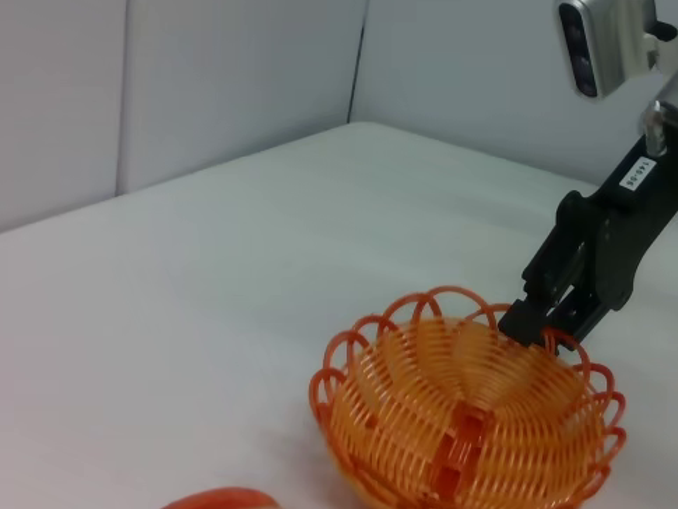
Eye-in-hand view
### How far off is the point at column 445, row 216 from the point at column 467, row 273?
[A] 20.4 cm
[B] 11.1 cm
B

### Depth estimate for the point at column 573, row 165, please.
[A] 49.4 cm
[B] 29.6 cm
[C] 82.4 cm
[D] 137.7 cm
C

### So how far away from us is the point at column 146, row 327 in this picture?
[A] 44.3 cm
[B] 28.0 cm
A

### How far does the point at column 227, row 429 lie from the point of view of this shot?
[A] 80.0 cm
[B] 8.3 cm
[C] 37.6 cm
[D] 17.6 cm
C

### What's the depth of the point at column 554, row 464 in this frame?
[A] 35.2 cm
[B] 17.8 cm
A

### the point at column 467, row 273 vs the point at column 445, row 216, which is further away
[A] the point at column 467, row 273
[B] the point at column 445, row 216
B

